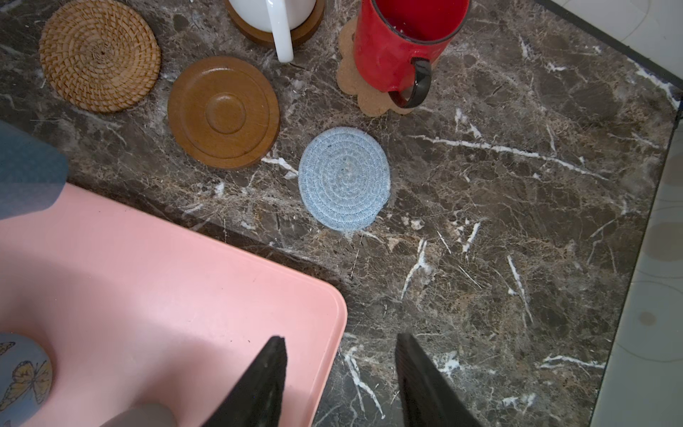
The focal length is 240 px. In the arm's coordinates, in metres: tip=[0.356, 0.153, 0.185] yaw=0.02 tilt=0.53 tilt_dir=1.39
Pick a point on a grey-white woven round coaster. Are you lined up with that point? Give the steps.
Grey-white woven round coaster: at (345, 183)
Spot straight below the gripper: (321, 269)
Error right in the picture ~ 0.027 m
Error up in the picture ~ 0.089 m
Picture right, in the arm's axes = (cos(yaw), sin(yaw)) = (cos(0.02), sin(0.02)) = (1.000, 0.020)
Picture up, in the arm's axes = (-sin(yaw), cos(yaw)) = (-0.020, 1.000)
Move = error right * picture right + error up * picture up = 0.027 * (1.000, 0.020) + 0.089 * (-0.020, 1.000) = (0.025, 0.090) m
Goal = tip + move = (0.356, 0.153) + (0.025, 0.090) = (0.381, 0.243) m
Length of the move = sqrt(0.025**2 + 0.090**2) = 0.093 m
Lined up (within 0.02 m)? 0.093 >= 0.02, so no
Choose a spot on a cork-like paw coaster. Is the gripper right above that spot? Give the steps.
Cork-like paw coaster: at (375, 101)
Spot straight below the gripper: (321, 269)
Error right in the picture ~ 0.063 m
Error up in the picture ~ 0.177 m
Picture right, in the arm's axes = (cos(yaw), sin(yaw)) = (cos(0.02), sin(0.02)) = (1.000, 0.020)
Picture up, in the arm's axes = (-sin(yaw), cos(yaw)) = (-0.020, 1.000)
Move = error right * picture right + error up * picture up = 0.063 * (1.000, 0.020) + 0.177 * (-0.020, 1.000) = (0.059, 0.178) m
Goal = tip + move = (0.356, 0.153) + (0.059, 0.178) = (0.415, 0.331) m
Length of the move = sqrt(0.059**2 + 0.178**2) = 0.188 m
Lined up (within 0.02 m)? 0.188 >= 0.02, so no
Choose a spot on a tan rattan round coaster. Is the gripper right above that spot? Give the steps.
Tan rattan round coaster: at (100, 55)
Spot straight below the gripper: (321, 269)
Error right in the picture ~ -0.219 m
Error up in the picture ~ 0.205 m
Picture right, in the arm's axes = (cos(yaw), sin(yaw)) = (cos(0.02), sin(0.02)) = (1.000, 0.020)
Picture up, in the arm's axes = (-sin(yaw), cos(yaw)) = (-0.020, 1.000)
Move = error right * picture right + error up * picture up = -0.219 * (1.000, 0.020) + 0.205 * (-0.020, 1.000) = (-0.223, 0.201) m
Goal = tip + move = (0.356, 0.153) + (-0.223, 0.201) = (0.133, 0.354) m
Length of the move = sqrt((-0.223)**2 + 0.201**2) = 0.300 m
Lined up (within 0.02 m)? 0.300 >= 0.02, so no
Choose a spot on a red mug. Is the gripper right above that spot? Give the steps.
Red mug: at (395, 46)
Spot straight below the gripper: (321, 269)
Error right in the picture ~ 0.058 m
Error up in the picture ~ 0.182 m
Picture right, in the arm's axes = (cos(yaw), sin(yaw)) = (cos(0.02), sin(0.02)) = (1.000, 0.020)
Picture up, in the arm's axes = (-sin(yaw), cos(yaw)) = (-0.020, 1.000)
Move = error right * picture right + error up * picture up = 0.058 * (1.000, 0.020) + 0.182 * (-0.020, 1.000) = (0.054, 0.183) m
Goal = tip + move = (0.356, 0.153) + (0.054, 0.183) = (0.410, 0.336) m
Length of the move = sqrt(0.054**2 + 0.183**2) = 0.191 m
Lined up (within 0.02 m)? 0.191 >= 0.02, so no
